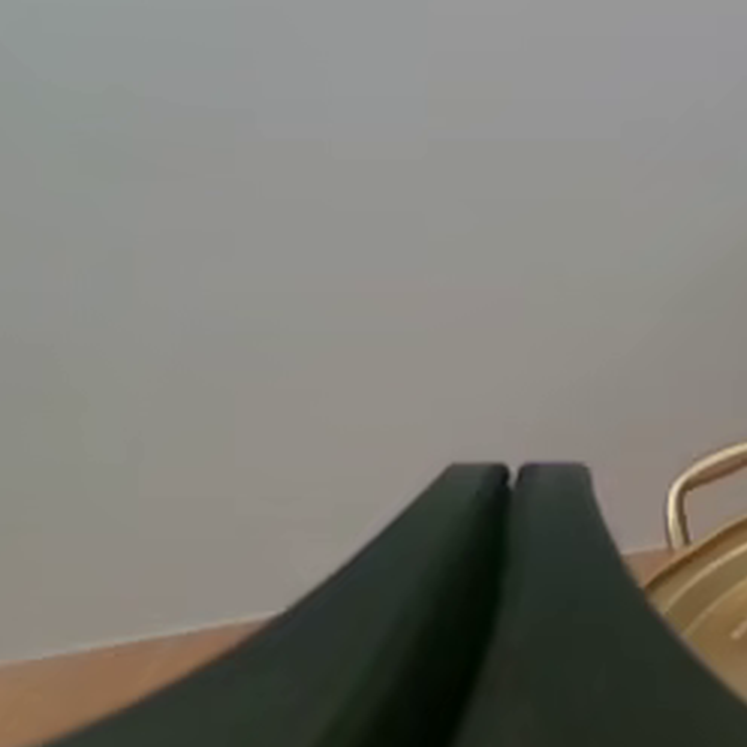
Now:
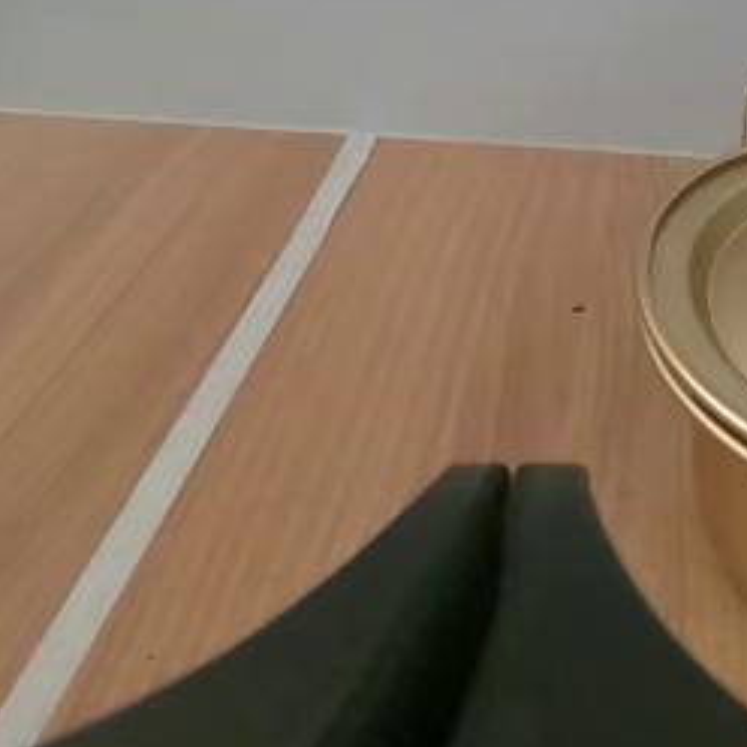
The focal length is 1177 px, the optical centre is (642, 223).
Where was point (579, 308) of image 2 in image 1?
out of view
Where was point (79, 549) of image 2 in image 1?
out of view
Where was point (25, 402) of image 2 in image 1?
out of view
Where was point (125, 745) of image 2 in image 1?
on the gripper
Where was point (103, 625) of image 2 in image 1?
out of view
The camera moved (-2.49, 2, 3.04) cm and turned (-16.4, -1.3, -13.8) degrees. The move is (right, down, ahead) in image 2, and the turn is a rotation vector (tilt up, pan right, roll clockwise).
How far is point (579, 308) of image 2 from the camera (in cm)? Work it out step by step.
Match in image 1: out of view, so can't triangulate
Estimated depth ≈ 39.9 cm
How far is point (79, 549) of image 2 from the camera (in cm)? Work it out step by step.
Match in image 1: out of view, so can't triangulate
Estimated depth ≈ 29.6 cm
